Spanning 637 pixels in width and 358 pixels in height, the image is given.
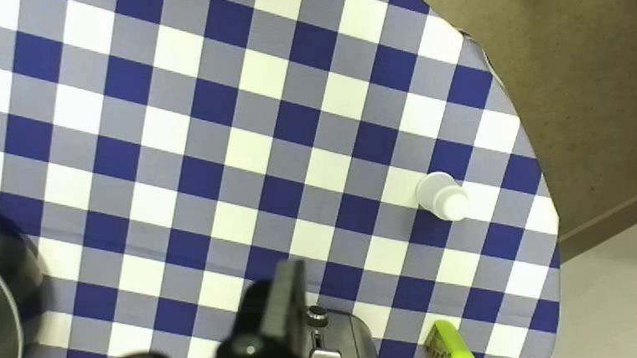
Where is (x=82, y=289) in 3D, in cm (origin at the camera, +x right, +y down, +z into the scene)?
(-25.0, 11.8, 66.5)

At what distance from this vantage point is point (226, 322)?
2.236 ft

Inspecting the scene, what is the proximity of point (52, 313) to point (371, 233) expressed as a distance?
0.35 m

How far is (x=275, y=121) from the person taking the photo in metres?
0.64

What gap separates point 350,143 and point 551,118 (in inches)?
36.78

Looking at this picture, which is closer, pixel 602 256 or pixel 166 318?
pixel 166 318

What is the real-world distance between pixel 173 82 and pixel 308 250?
22.3 centimetres

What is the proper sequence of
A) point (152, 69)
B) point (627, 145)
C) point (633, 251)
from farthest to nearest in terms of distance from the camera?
point (627, 145), point (633, 251), point (152, 69)

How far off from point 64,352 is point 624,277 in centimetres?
112.1

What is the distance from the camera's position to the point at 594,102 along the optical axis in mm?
1422

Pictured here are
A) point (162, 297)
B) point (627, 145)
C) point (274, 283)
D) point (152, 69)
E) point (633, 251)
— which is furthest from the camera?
point (627, 145)

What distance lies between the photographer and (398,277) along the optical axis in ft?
2.24

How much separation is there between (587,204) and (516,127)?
94.4cm

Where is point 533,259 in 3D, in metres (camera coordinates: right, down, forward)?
(0.247, 0.093, 0.690)

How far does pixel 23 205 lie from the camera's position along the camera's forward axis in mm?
645

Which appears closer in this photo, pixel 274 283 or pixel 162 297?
pixel 274 283

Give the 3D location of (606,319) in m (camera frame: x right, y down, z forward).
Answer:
(0.584, 0.284, 1.201)

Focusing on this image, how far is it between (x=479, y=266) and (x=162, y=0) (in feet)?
1.43

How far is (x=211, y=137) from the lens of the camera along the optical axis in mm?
642

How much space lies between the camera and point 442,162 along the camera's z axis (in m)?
0.66

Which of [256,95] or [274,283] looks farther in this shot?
[256,95]

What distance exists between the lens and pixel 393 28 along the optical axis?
2.073 ft

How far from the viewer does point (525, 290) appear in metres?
0.70
